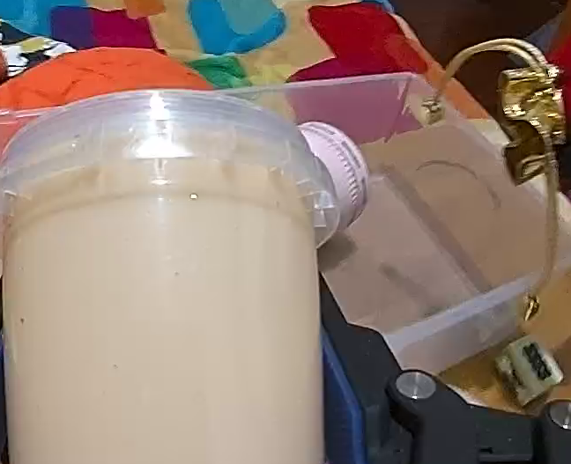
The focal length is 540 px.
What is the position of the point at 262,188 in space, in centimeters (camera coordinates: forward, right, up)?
(8.3, -0.4, 0.7)

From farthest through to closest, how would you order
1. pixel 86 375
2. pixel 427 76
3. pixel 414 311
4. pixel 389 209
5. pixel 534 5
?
pixel 534 5 > pixel 427 76 > pixel 389 209 > pixel 414 311 > pixel 86 375

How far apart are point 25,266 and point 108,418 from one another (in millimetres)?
28

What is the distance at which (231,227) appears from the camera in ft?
0.256

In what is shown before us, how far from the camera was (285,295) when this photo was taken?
0.082 meters

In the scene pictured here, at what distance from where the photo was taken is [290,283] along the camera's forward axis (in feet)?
0.274

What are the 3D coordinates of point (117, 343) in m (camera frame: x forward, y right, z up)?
(0.069, -0.022, -0.015)

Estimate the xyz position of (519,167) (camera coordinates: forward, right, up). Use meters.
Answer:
(0.191, 0.089, 0.021)

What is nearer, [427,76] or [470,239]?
[470,239]

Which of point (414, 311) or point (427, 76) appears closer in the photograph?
point (414, 311)

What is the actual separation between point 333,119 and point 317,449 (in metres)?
0.261

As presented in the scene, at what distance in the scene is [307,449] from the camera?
0.079 metres

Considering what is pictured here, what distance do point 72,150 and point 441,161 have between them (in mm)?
283

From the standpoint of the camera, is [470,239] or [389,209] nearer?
[470,239]

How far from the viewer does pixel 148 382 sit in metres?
0.068

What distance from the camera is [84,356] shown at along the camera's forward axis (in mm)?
69

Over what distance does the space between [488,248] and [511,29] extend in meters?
2.259

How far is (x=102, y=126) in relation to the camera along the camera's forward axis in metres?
0.077

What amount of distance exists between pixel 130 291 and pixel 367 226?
0.275 m

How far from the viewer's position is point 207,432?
6.8 centimetres

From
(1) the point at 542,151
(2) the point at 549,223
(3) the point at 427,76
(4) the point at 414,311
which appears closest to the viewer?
(1) the point at 542,151

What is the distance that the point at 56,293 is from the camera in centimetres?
7.3

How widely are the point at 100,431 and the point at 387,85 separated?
0.297m
